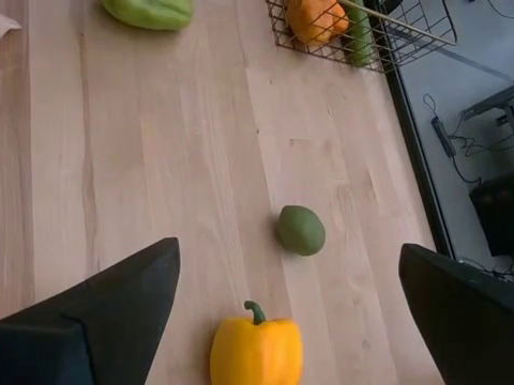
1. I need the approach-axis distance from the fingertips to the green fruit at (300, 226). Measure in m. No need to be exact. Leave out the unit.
0.24
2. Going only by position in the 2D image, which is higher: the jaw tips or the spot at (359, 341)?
the jaw tips
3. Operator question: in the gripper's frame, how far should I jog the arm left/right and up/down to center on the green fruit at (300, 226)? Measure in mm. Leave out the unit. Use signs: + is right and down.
+29, +107
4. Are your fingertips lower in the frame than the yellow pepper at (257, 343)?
no
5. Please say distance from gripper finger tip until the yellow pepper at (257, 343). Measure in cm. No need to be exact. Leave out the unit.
20
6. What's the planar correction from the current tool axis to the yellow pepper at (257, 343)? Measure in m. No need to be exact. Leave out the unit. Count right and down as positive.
-0.01, +0.15
